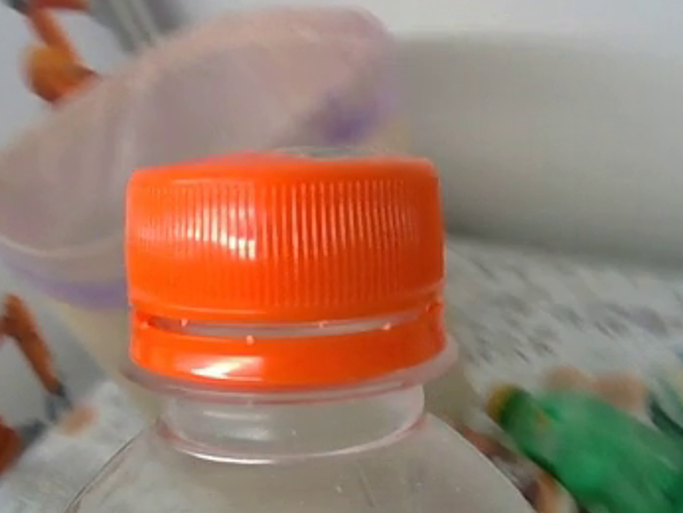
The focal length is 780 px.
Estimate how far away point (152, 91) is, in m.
0.583
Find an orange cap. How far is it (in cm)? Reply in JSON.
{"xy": [287, 273], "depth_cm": 7.0}
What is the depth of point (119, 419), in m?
0.759
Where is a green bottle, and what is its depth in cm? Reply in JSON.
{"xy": [638, 476], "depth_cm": 44.7}
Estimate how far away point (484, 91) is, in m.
0.677
